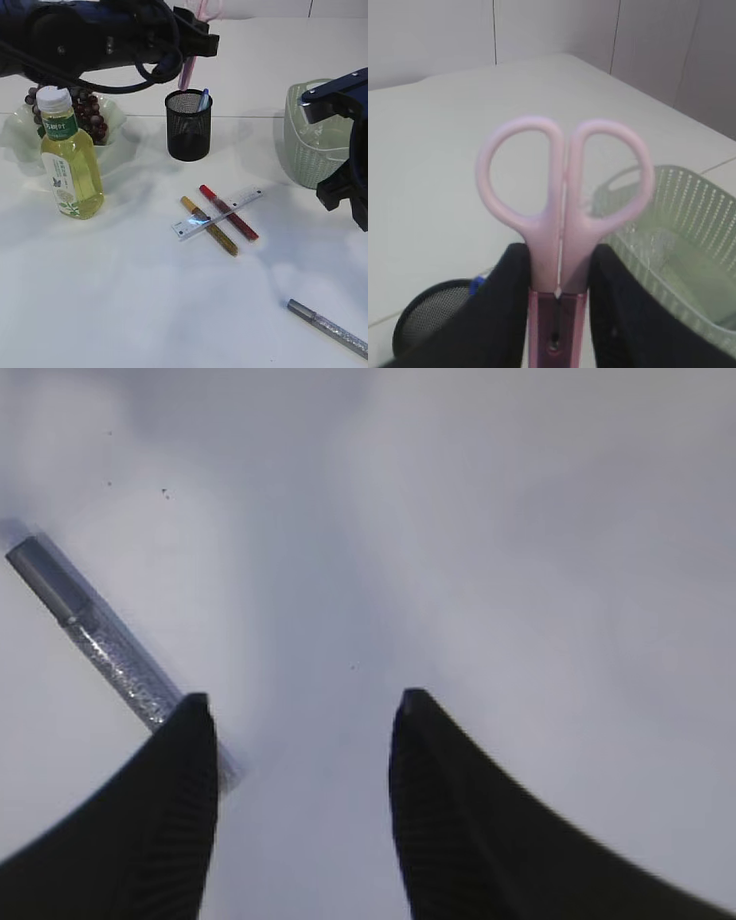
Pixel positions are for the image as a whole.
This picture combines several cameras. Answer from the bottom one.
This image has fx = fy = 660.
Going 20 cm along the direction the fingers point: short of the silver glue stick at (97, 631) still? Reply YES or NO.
NO
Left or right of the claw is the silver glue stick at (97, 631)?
left
